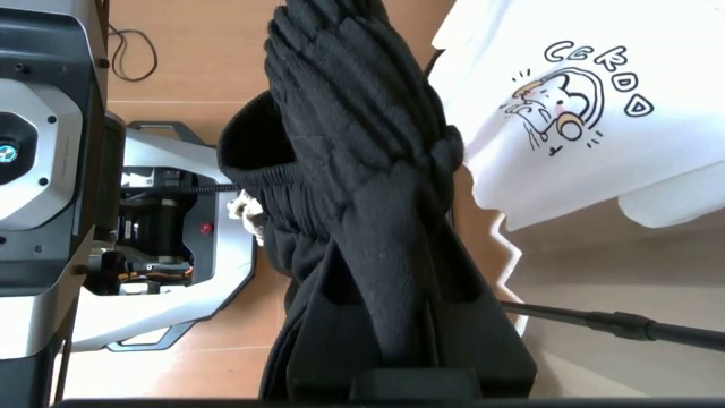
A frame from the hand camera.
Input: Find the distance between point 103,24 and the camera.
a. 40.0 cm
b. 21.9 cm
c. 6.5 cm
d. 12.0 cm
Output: a.
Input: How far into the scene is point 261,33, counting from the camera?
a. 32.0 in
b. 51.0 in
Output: b.
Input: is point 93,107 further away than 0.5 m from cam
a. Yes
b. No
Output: b.
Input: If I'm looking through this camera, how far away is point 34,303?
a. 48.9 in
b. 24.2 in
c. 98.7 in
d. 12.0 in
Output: d.
